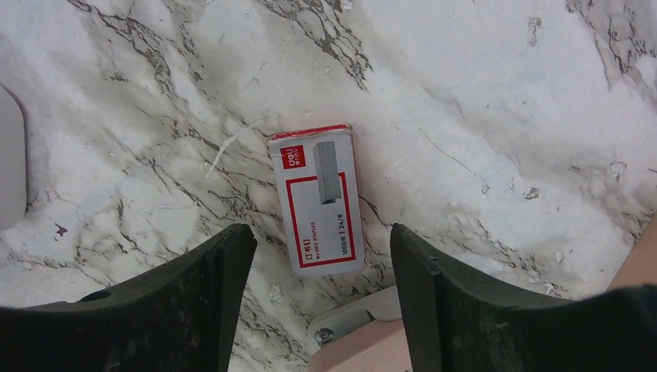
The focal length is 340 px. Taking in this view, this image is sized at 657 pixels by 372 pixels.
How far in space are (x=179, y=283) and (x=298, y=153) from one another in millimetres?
81

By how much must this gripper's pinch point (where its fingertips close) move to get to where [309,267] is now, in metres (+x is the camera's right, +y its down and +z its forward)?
(-0.005, 0.020, 0.015)

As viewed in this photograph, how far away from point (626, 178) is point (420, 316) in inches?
6.06

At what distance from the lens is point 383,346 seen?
0.497 feet

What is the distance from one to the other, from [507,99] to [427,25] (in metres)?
0.053

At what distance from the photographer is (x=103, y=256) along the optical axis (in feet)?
0.571

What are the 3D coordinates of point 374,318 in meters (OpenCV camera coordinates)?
(0.022, 0.066, 0.170)

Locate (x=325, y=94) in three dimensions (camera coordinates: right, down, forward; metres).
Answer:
(-0.003, -0.044, 0.158)

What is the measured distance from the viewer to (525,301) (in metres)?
0.064

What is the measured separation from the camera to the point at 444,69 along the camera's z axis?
0.516 ft

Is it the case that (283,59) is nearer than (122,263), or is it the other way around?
(283,59)

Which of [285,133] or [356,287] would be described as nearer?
[285,133]

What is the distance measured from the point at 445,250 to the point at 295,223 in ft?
0.271

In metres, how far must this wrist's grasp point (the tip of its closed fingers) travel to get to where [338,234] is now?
0.015

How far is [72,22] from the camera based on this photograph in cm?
14.8

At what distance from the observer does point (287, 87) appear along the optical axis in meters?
0.157

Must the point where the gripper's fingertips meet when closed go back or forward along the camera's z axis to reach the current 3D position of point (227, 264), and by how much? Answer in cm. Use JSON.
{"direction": "back", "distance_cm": 3.4}

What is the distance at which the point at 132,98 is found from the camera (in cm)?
15.6

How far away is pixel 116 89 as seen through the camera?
155 mm

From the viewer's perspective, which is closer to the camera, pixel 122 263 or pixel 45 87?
pixel 45 87

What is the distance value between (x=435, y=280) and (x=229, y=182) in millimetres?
116

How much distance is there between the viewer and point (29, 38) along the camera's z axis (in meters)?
0.149

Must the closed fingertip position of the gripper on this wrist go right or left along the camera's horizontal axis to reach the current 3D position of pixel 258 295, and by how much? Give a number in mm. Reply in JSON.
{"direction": "left", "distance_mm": 34}

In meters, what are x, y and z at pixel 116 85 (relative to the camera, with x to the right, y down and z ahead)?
(-0.099, -0.047, 0.154)

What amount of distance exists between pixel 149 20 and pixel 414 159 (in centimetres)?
13.8
